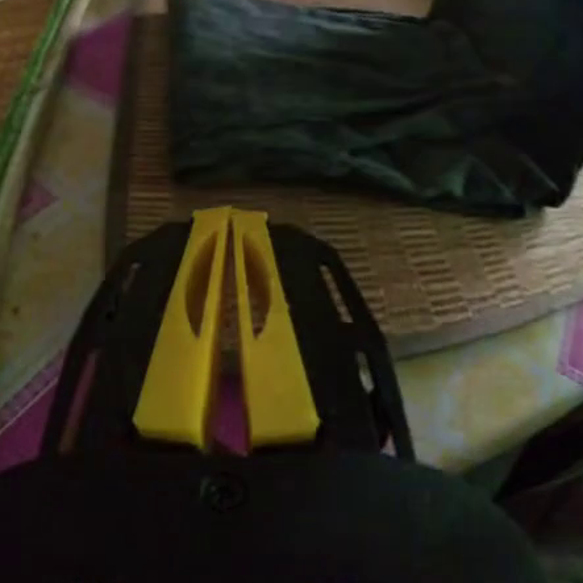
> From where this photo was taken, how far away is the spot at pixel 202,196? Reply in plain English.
Roughly 27 cm from the viewpoint.
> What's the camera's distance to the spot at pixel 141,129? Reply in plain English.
It's about 28 cm away.
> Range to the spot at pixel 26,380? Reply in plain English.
Close to 20 cm.
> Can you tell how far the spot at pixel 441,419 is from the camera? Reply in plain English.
Around 25 cm.
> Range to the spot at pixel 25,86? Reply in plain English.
Estimated at 26 cm.
